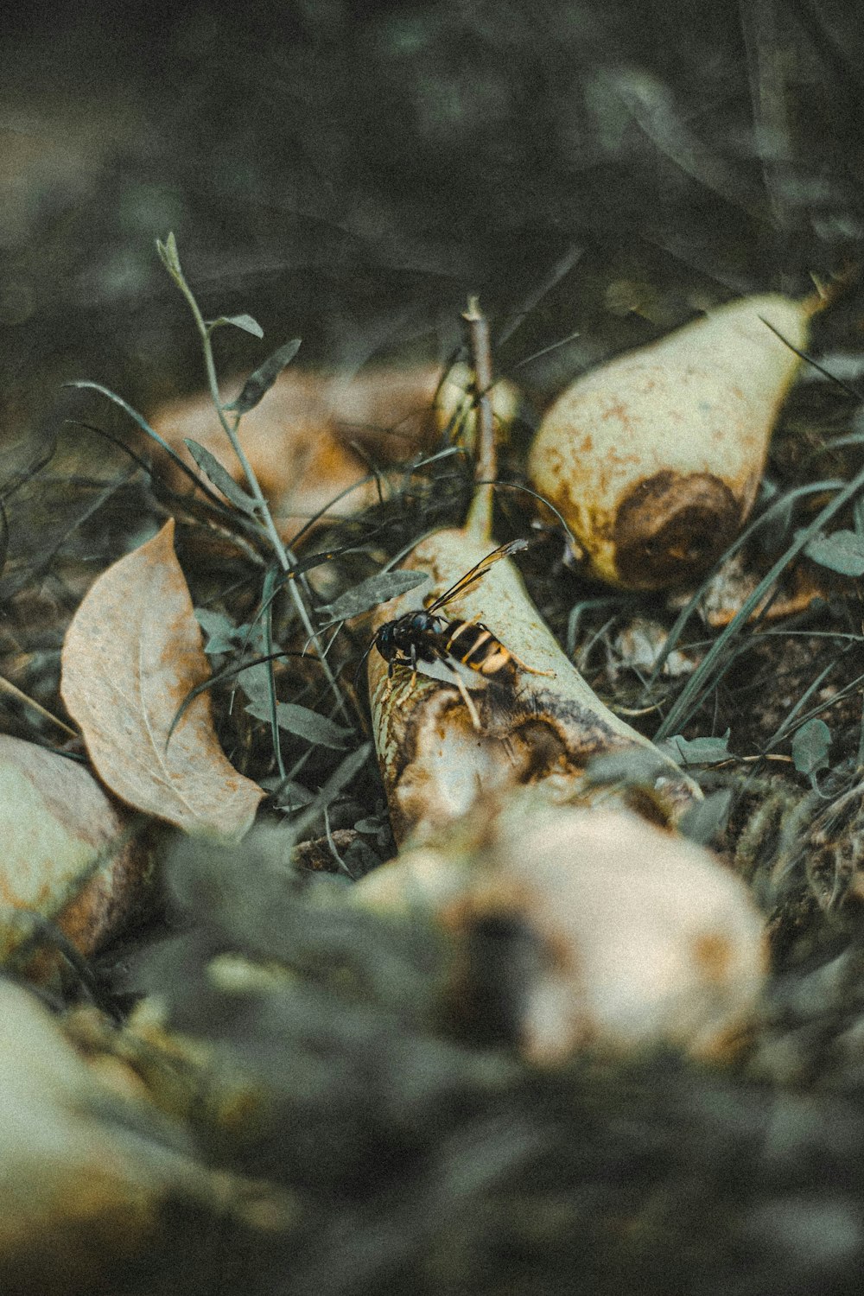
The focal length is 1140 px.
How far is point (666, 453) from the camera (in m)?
0.20
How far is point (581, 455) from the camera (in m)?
0.21
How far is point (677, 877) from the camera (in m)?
0.13
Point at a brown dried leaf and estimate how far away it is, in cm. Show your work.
Position in the image: (149, 692)
Opposite edges: (113, 565), (193, 829)
Size in the image = √((193 - 113)² + (829 - 565)²) = 276 px
Physical size ≈ 4.5 cm
Depth = focal length · physical size / size in the image = 1140 · 4.5 / 276 = 18.6 cm
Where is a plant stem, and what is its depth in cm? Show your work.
Position in the image: (253, 484)
Opposite edges: (179, 266), (342, 713)
Size in the image = √((342 - 179)² + (713 - 266)²) = 476 px
Physical size ≈ 8.3 cm
Depth = focal length · physical size / size in the image = 1140 · 8.3 / 476 = 19.9 cm
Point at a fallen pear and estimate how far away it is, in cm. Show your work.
Position in the image: (500, 683)
Opposite edges: (469, 302), (519, 784)
Size in the image = √((519 - 469)² + (784 - 302)²) = 485 px
Physical size ≈ 7.6 cm
Depth = focal length · physical size / size in the image = 1140 · 7.6 / 485 = 17.9 cm
